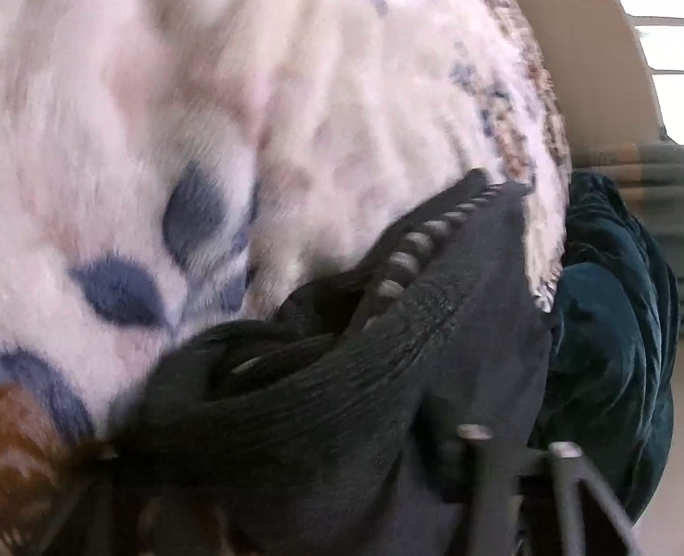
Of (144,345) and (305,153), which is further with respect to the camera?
(305,153)

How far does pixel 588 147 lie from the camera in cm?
92.5

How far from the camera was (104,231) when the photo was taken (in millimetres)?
63

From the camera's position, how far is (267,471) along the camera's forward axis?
0.07 m

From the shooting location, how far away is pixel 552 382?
1.333 feet

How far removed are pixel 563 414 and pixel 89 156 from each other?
60.5 cm

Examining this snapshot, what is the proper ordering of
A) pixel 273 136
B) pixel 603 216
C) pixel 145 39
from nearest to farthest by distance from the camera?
1. pixel 145 39
2. pixel 273 136
3. pixel 603 216

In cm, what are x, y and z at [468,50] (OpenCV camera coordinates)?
(12.0, -21.3, 22.9)

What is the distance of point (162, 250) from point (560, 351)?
50.7 cm

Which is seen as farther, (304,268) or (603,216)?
(603,216)

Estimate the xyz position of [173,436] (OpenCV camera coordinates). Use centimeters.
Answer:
(-4.0, 3.8, 6.3)

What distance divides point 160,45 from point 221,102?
0.03 m

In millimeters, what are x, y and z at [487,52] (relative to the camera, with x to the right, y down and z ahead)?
(168, -256, 273)

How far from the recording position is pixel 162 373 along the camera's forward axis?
0.08 m

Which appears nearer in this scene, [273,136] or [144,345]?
[144,345]

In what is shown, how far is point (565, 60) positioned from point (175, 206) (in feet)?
4.73

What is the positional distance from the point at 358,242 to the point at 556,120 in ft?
2.82

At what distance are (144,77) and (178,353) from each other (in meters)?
0.08

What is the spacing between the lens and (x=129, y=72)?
0.06m

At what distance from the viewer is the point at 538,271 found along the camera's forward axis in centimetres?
37.9

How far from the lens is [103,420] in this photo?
2.43 inches

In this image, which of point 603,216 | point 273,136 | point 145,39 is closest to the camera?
point 145,39

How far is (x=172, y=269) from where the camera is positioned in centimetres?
8.0
